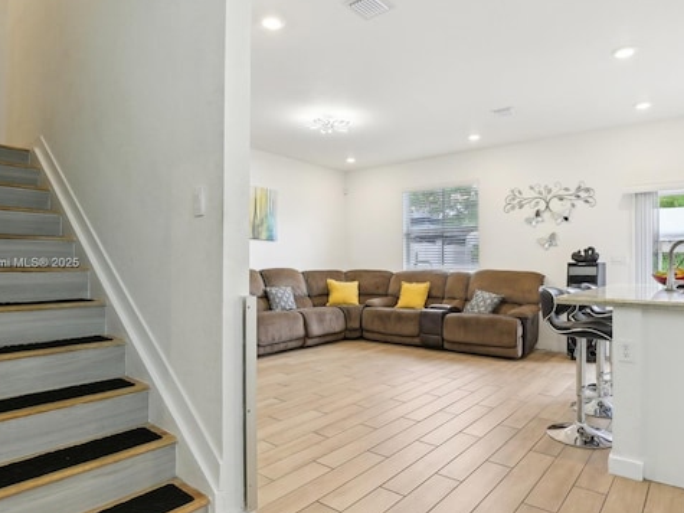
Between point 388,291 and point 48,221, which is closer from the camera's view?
point 48,221

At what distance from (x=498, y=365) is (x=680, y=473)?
256 cm

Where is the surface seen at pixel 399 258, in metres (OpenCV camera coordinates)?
(0.91, 0.04, 7.09)

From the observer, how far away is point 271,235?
21.4 ft

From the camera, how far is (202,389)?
1823 mm

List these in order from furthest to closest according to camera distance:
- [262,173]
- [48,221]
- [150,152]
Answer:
[262,173]
[48,221]
[150,152]

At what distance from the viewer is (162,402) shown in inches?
78.5

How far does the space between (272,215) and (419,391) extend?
3.73 meters

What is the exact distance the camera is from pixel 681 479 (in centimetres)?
206

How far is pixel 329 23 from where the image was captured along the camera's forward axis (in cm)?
303

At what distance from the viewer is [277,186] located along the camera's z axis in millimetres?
6659

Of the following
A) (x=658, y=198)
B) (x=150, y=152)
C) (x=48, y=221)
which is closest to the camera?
(x=150, y=152)

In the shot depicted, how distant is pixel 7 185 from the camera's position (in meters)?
2.98

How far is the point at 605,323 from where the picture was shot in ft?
8.55

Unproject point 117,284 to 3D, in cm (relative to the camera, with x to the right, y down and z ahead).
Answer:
(-114, 14, 235)

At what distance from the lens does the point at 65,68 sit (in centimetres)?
302

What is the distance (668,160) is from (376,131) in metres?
3.22

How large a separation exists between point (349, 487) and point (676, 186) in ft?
15.7

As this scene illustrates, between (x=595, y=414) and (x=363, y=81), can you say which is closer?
(x=595, y=414)

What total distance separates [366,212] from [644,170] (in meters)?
3.91

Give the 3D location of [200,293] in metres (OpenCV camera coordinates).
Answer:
(-0.56, 0.15, 1.83)

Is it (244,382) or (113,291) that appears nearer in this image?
(244,382)

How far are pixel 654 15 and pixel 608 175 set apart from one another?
2678mm
